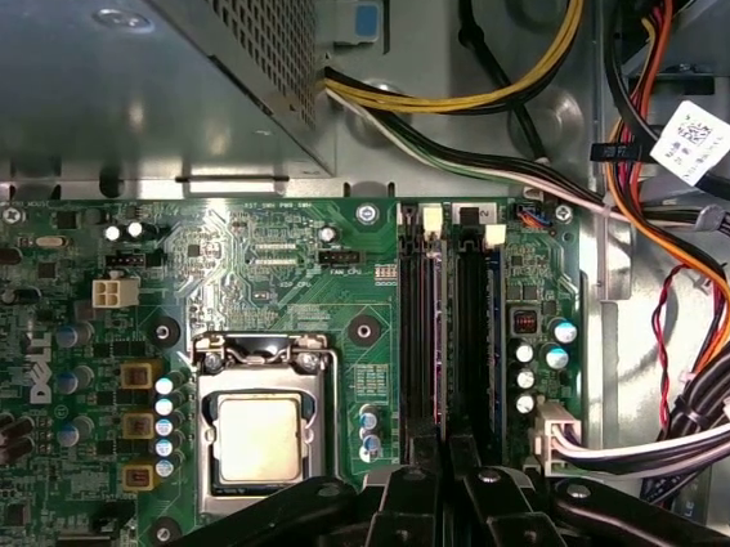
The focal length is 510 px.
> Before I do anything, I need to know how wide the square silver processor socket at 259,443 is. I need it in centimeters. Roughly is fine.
3 centimeters
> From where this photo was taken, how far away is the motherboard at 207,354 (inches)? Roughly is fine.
7 inches
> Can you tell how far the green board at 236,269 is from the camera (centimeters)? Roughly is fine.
19 centimeters
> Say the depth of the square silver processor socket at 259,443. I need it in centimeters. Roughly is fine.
18 centimeters
